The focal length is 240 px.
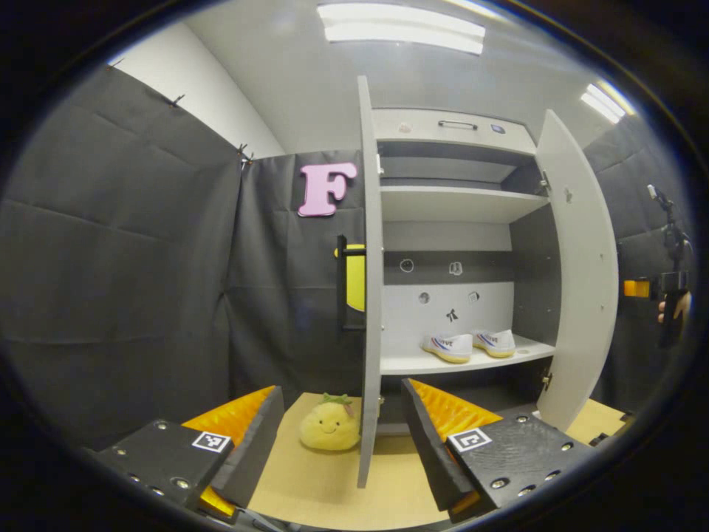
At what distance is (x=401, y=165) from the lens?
0.720m

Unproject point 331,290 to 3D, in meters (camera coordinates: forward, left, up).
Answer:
(1.097, 0.105, -0.128)

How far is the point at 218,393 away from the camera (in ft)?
2.675

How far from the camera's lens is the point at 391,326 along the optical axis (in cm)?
84.2

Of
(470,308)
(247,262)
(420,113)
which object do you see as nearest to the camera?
(420,113)

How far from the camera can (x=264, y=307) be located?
3.499 ft

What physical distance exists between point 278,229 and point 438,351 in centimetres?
98.0

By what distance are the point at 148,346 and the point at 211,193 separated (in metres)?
0.858

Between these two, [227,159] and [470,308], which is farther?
[227,159]

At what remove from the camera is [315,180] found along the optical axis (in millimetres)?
1215

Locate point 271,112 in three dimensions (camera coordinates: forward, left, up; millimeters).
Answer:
(2239, 1001, 2195)

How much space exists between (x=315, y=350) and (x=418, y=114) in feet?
3.798

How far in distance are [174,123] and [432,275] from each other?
1355 millimetres

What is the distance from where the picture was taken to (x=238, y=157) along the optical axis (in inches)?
47.59

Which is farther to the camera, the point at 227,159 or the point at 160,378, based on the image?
the point at 227,159

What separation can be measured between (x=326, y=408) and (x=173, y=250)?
871 millimetres

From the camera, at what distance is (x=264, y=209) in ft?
3.885

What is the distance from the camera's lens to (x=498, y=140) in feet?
1.685

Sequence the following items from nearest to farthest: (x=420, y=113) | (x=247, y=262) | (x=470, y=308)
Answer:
(x=420, y=113), (x=470, y=308), (x=247, y=262)

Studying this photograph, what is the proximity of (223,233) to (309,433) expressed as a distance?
42.17 inches

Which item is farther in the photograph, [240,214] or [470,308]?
[240,214]

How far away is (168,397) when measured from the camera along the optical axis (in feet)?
1.811

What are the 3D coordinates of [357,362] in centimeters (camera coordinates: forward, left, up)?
(103.2, -1.7, -51.6)
